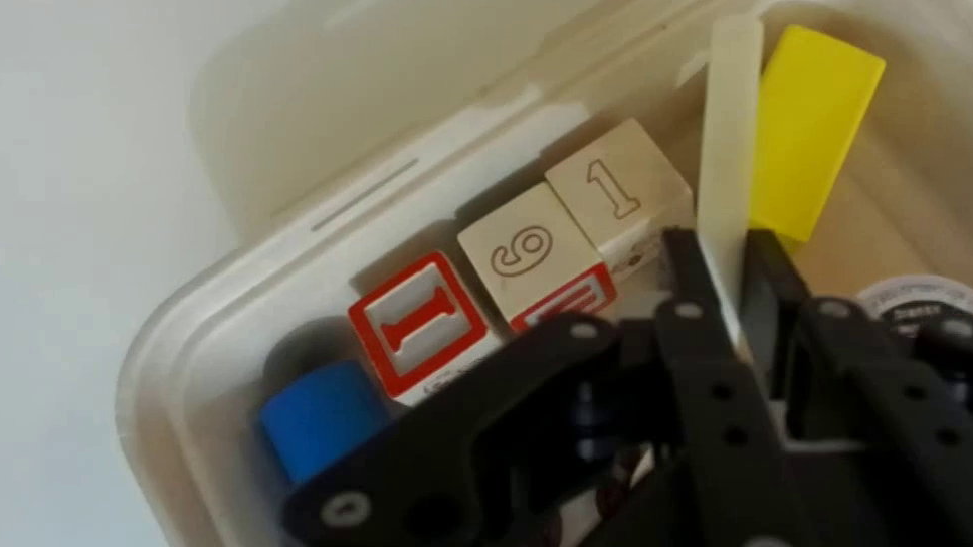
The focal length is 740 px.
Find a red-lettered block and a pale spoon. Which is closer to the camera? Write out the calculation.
Red-lettered block: pixel (424, 329), depth ~ 18.8 cm
Pale spoon: pixel (731, 133), depth ~ 16.1 cm
Depths: 16.1 < 18.8
Answer: pale spoon
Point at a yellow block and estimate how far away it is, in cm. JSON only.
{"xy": [816, 130], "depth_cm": 19.1}
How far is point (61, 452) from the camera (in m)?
0.226
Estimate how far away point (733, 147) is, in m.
0.161
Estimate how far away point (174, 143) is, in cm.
25.2
